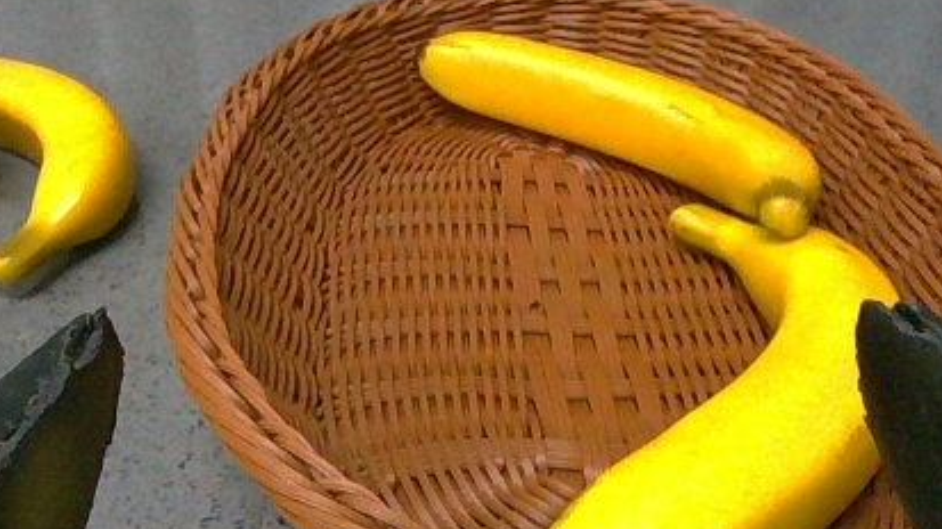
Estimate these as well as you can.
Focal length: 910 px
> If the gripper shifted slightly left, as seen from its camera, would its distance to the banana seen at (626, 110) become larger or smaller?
Larger.
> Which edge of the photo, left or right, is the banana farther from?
Left.
